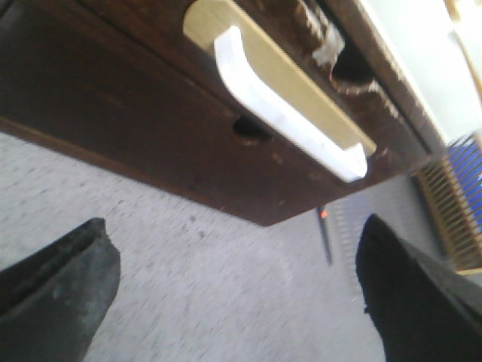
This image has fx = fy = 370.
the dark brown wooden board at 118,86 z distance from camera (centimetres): 21
